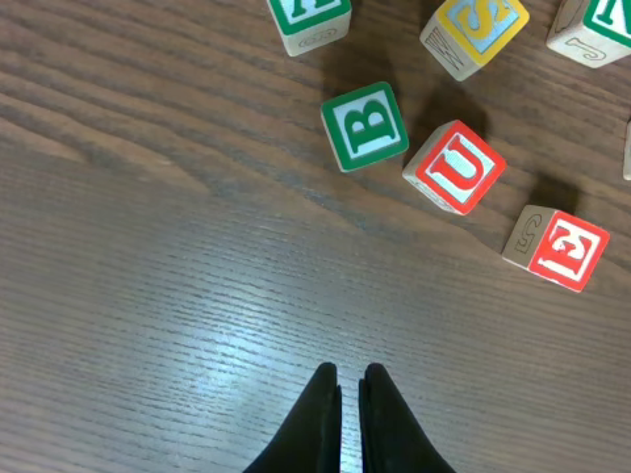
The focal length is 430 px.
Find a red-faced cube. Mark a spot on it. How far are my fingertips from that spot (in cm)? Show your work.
Where the fingertips would meet: at (343, 388), depth ≈ 9.5 cm
Red-faced cube: at (556, 245), depth ≈ 18.9 cm
Ahead = object depth − fingertip depth = 18.9 − 9.5 = 9.4 cm
Right of the fingertips ≈ 9.4 cm
Down from the fingertips ≈ -3.0 cm
Total distance = √(ahead² + right² + down²) = √(9.4² + 9.4² + (-3.0)²) = 13.6 cm
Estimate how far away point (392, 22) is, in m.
0.201
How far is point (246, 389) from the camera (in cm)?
22.3
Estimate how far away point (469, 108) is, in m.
0.208
